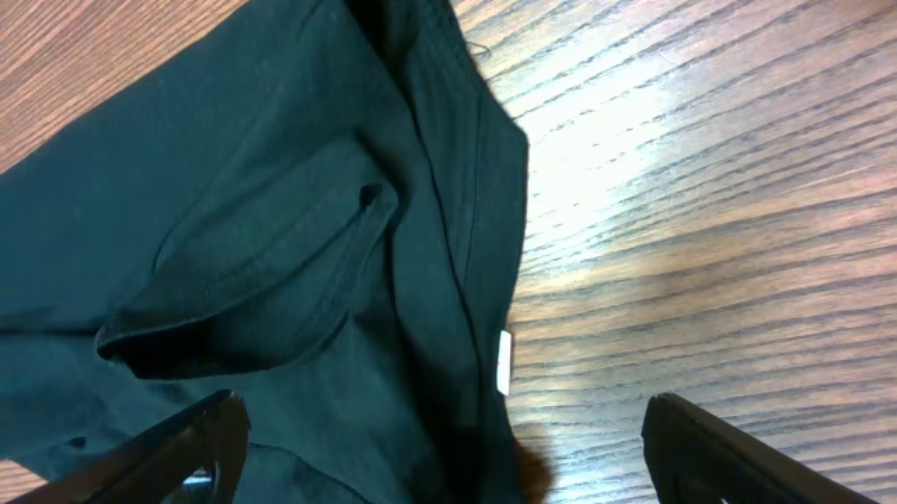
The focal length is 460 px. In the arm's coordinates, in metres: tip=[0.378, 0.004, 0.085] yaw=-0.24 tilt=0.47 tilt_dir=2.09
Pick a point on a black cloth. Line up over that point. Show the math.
Black cloth: at (262, 219)
Where the gripper would land: (522, 316)
Error right in the picture ≈ -0.114 m
Error up in the picture ≈ 0.038 m
Picture right, in the arm's axes = (cos(yaw), sin(yaw)) = (cos(-0.24), sin(-0.24)) = (0.971, -0.238)
Picture up, in the arm's axes = (-sin(yaw), cos(yaw)) = (0.238, 0.971)
Move = error right · picture right + error up · picture up = -0.114 · (0.971, -0.238) + 0.038 · (0.238, 0.971) = (-0.102, 0.064) m
Goal = tip + move = (0.378, 0.004) + (-0.102, 0.064) = (0.276, 0.068) m
Length of the move = √((-0.102)² + 0.064²) = 0.120 m
Lined up before moving (within 0.02 m)? 0.120 ≥ 0.02, so no
